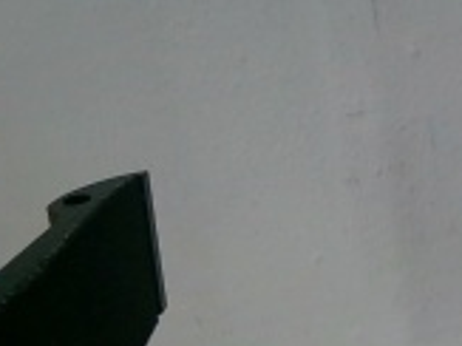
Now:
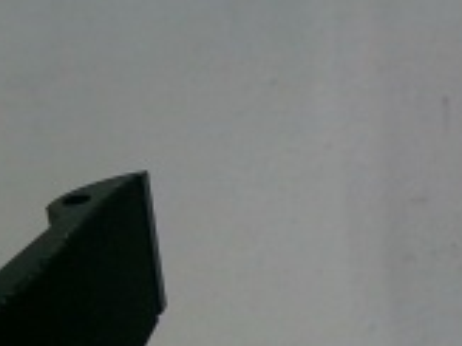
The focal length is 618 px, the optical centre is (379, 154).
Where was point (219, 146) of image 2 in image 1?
[119, 69]
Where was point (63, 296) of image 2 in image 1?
on the gripper
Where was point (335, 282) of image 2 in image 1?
[273, 214]
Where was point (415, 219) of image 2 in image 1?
[354, 137]
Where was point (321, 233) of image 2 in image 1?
[250, 161]
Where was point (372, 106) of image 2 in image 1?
[289, 8]
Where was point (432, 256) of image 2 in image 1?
[378, 178]
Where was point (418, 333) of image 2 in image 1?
[373, 264]
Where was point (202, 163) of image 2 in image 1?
[103, 90]
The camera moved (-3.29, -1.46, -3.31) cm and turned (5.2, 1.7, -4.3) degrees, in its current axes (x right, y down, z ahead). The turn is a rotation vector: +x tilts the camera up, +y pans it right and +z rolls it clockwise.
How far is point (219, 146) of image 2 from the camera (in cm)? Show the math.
Match in image 1: (119, 69)
Lens distortion: small
With the camera's turn undone = (119, 69) rotated by (-5.2, -1.7, 4.3) degrees = (105, 105)
Disparity in x = 105 - 219 = -114 px
Pixels from centre = 105 - 379 = -274 px
Depth = (focal length · move right - pixels from centre · move ahead) / disparity = (618 · (-3.29) - (-274) · (-3.31)) / (-114) = (-2033.22 - 906.94) / (-114) = -2940.16 / (-114) = 25.8 cm
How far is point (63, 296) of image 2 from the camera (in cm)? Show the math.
Match in image 1: it moves with the camera, so can't triangulate
Depth ≈ 7.3 cm
